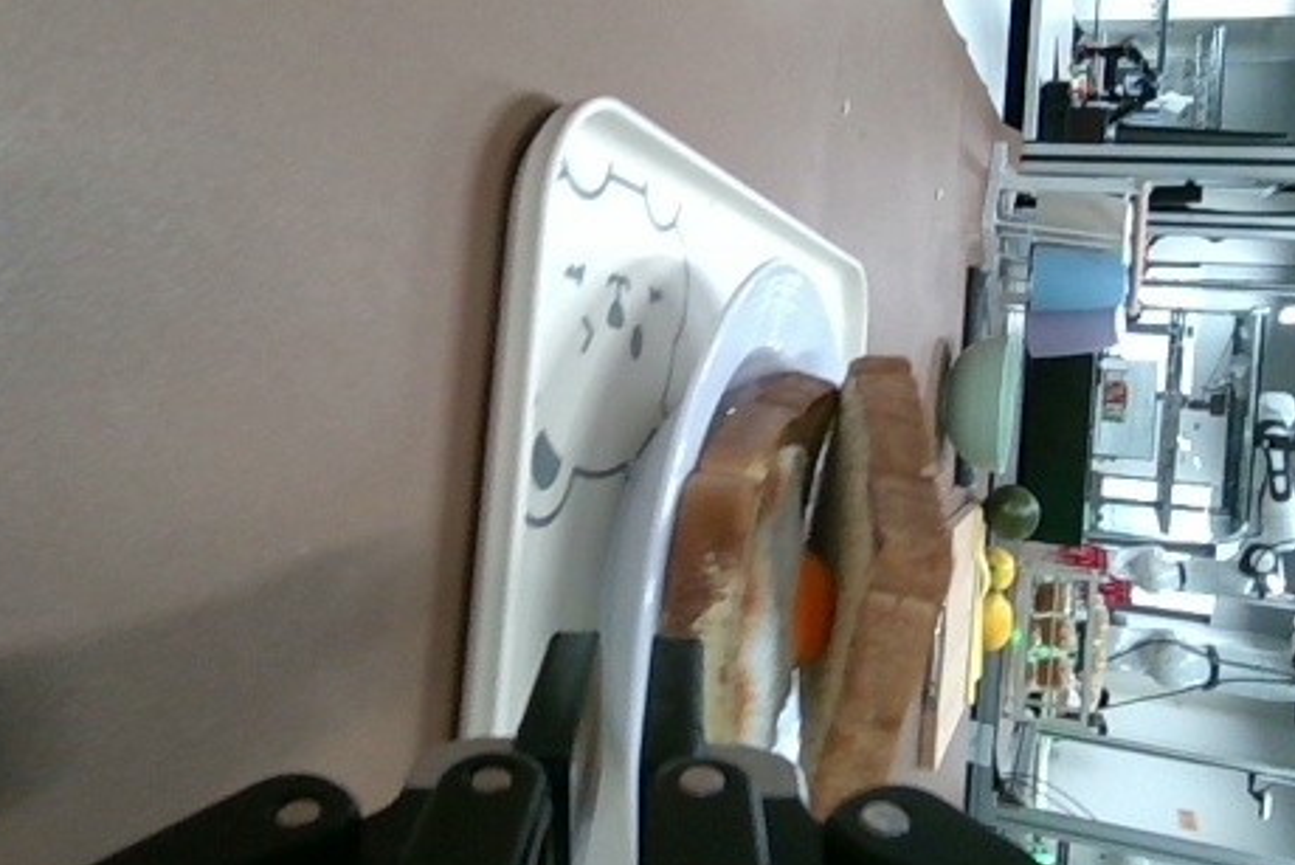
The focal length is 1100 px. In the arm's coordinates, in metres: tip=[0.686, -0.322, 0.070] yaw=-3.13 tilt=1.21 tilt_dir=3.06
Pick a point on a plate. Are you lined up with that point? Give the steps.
Plate: pixel (778, 328)
Going straight down, the gripper lands at: (245, 662)
Offset right in the image ≈ 0.211 m
Offset up in the image ≈ 0.024 m
Image right, in the arm's axes = (cos(yaw), sin(yaw)) = (cos(-3.13), sin(-3.13)) = (-1.000, -0.012)
Image up, in the arm's axes = (-sin(yaw), cos(yaw)) = (0.012, -1.000)
Move = offset right × image right + offset up × image up = 0.211 × (-1.000, -0.012) + 0.024 × (0.012, -1.000) = (-0.211, -0.027) m
New position = tip + move = (0.686, -0.322) + (-0.211, -0.027) = (0.475, -0.349) m
Length of the move = √((-0.211)² + (-0.027)²) = 0.213 m
Lined up (within 0.02 m)? 0.213 ≥ 0.02, so no
